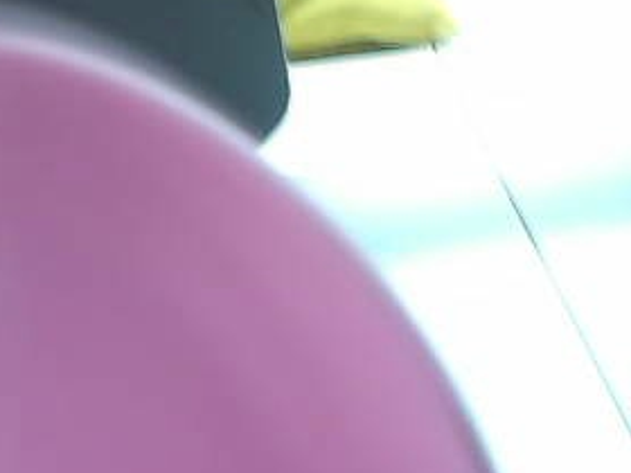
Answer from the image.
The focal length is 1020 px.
What is the depth value of the point at (501, 88)? Measure in millimetres. Leave out the unit. -> 636
What is the depth value of the point at (589, 442)? Measure in millimetres. Leave out the unit. -> 339
What is the depth value of the point at (494, 257)? Measure in millimetres. Leave out the unit. -> 456
What is the depth value of the point at (591, 125)? Measure in millimetres. Leave out the unit. -> 568
What is the depth value of the point at (370, 230)? Measure in millimetres. Leave out the unit. -> 497
What is the depth value of the point at (602, 163)? Measure in millimetres. Leave out the unit. -> 522
What's the range from the camera to the point at (611, 395)? Measure in millimetres. Leave out the unit. -> 358
